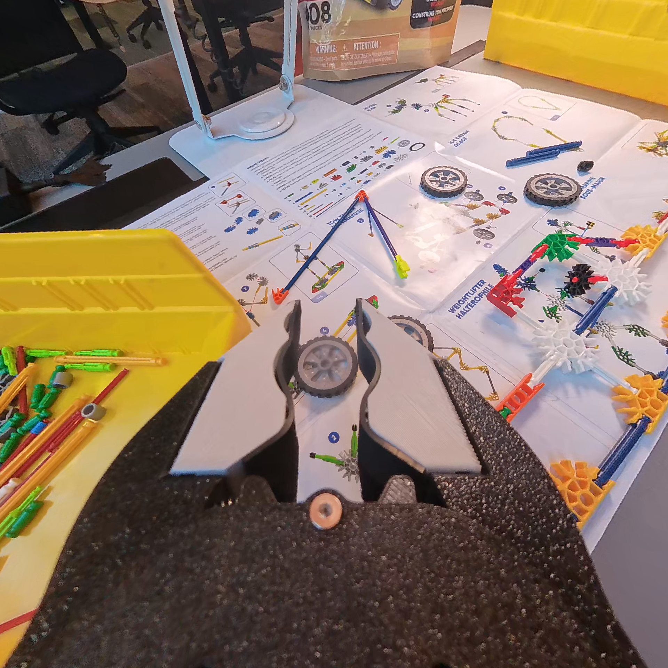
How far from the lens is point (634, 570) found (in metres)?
0.134

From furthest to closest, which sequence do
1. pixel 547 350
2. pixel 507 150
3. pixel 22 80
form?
pixel 22 80
pixel 507 150
pixel 547 350

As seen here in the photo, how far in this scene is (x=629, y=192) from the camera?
10.30 inches

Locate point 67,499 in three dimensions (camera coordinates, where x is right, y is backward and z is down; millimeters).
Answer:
(-158, -167, 98)

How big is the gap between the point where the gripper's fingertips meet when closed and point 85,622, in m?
0.131

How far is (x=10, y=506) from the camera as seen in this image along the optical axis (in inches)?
6.32

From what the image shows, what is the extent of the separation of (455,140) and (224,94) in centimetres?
249.7

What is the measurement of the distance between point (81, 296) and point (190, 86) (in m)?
0.292

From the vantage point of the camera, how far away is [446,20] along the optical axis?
399 mm

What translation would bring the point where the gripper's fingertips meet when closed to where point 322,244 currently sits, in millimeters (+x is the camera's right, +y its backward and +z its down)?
(-11, -104, -68)

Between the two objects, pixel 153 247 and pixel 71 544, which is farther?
pixel 153 247

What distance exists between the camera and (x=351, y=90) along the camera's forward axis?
0.420m

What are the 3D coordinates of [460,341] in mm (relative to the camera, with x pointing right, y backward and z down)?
(91, -202, 5)

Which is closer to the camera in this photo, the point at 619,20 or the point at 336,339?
the point at 336,339

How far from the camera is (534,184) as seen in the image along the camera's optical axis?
0.270 meters

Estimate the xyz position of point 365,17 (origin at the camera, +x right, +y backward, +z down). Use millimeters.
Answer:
(43, -382, -432)

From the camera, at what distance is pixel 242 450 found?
0.067m

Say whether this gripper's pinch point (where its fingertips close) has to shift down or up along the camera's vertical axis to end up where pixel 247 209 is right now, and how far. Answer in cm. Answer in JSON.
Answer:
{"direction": "up", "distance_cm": 11.7}

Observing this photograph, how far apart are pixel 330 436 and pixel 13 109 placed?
2068 mm

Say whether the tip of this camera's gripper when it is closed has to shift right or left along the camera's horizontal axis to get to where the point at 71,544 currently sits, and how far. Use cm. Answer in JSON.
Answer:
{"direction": "left", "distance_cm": 4.8}

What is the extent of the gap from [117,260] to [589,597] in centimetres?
19.6

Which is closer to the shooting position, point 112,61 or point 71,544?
point 71,544

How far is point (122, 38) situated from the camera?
2.950 m

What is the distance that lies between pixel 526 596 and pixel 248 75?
2.964m

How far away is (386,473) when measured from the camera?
7.2 cm

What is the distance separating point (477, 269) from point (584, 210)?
0.412 ft

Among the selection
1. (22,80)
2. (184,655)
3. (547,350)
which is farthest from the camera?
(22,80)
